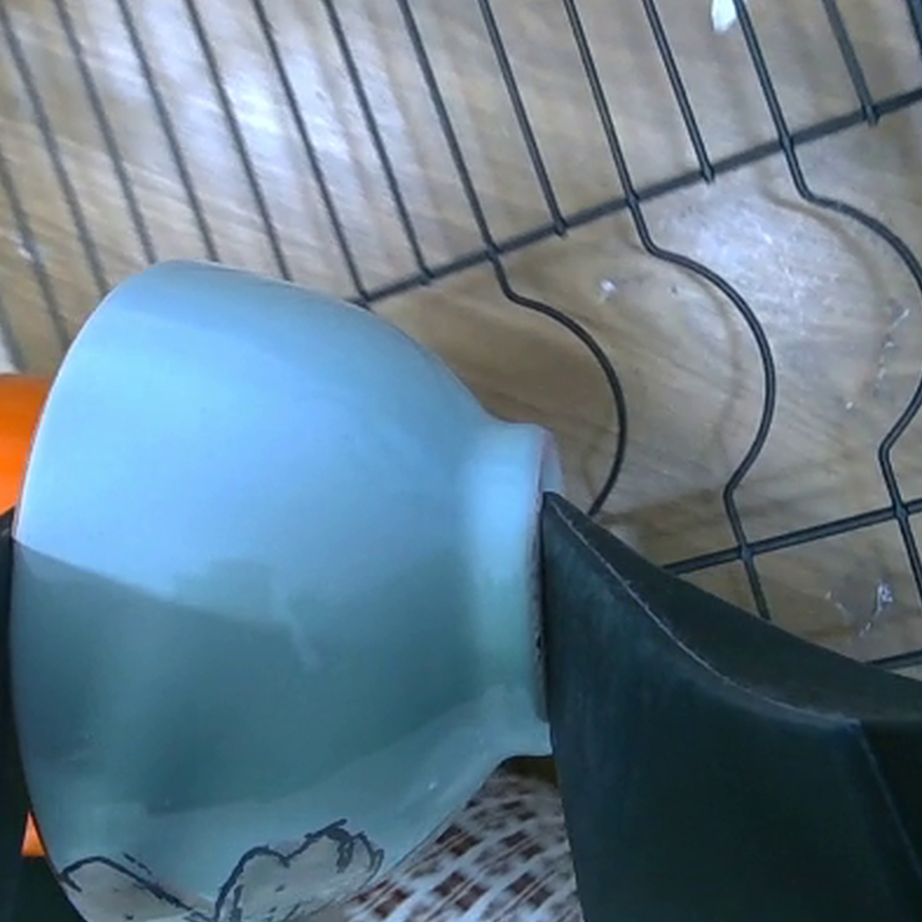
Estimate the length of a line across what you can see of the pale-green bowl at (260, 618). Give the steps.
Actual size ≈ 6.9 cm
Opposite edges: (13, 601), (537, 614)
Size in pixels = √((537 - 13)² + (614 - 601)²) = 524 px
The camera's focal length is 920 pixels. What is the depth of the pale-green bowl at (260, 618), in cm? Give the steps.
Distance = focal length · actual size / size in pixels = 920 · 6.9 / 524 = 12.1 cm
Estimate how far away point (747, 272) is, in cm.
23.5
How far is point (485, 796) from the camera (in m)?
0.213
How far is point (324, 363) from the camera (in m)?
0.132
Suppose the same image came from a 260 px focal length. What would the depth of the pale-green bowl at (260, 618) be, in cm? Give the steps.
Distance = focal length · actual size / size in pixels = 260 · 6.9 / 524 = 3.4 cm
